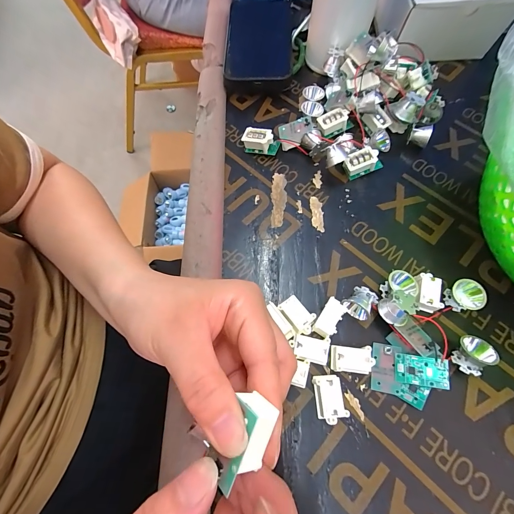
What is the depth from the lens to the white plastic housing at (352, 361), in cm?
19.7
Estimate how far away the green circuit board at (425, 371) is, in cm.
19.0
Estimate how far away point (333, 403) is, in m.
0.181
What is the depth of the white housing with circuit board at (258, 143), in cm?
27.4
